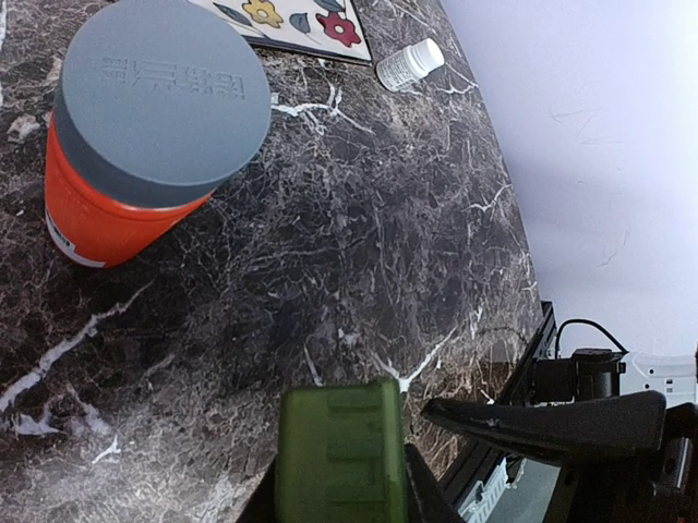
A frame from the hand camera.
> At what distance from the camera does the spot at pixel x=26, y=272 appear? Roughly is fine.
approx. 5 inches
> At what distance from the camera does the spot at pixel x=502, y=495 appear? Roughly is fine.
approx. 15 inches
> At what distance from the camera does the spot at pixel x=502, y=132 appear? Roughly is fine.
approx. 24 inches
